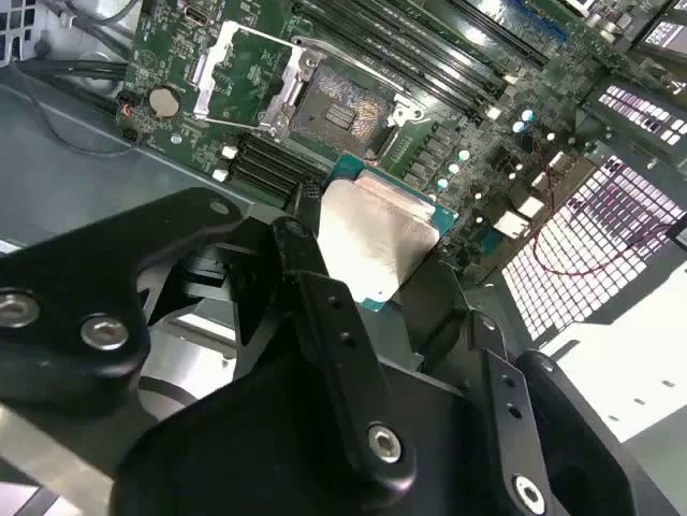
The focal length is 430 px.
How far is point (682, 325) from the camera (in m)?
0.386
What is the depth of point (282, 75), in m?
0.283
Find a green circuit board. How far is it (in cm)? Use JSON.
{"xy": [478, 61], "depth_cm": 27.8}
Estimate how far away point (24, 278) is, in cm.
6.4
